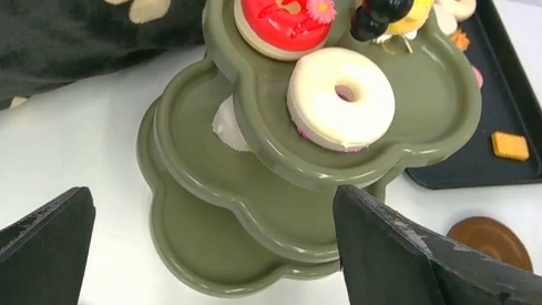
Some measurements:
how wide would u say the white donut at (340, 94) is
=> 2.6 in
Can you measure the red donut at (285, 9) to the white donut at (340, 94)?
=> 2.9 in
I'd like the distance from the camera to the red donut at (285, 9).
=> 13.1 in
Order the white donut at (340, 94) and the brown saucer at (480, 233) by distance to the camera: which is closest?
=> The white donut
